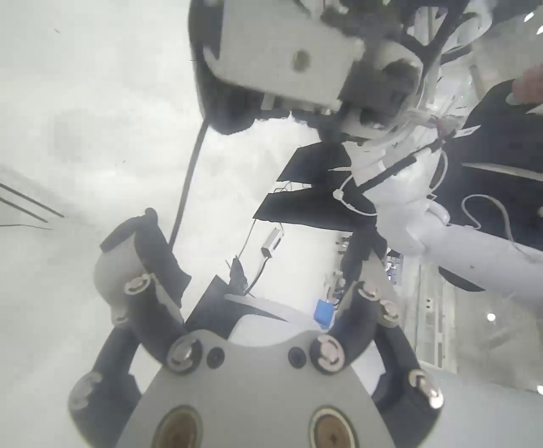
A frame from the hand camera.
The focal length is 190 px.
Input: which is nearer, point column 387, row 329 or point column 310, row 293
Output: point column 387, row 329
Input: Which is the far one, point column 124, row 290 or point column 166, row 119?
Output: point column 166, row 119
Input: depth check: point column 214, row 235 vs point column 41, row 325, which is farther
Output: point column 214, row 235
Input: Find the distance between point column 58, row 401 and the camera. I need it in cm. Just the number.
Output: 19.7
